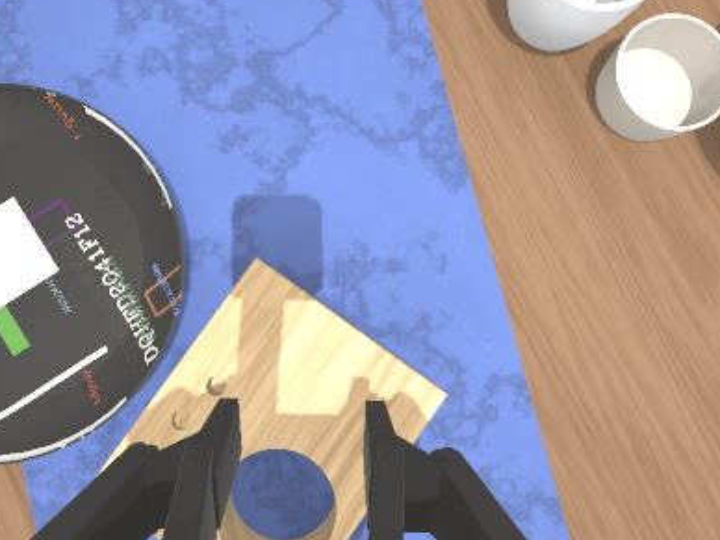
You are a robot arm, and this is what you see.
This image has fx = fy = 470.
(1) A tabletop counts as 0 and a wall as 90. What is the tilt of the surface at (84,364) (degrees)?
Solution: 0°.
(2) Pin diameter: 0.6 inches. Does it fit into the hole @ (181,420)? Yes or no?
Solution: No.
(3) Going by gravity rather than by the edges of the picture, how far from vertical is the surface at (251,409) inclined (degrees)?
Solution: 90°.
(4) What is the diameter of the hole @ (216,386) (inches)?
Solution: 0.3 inches.
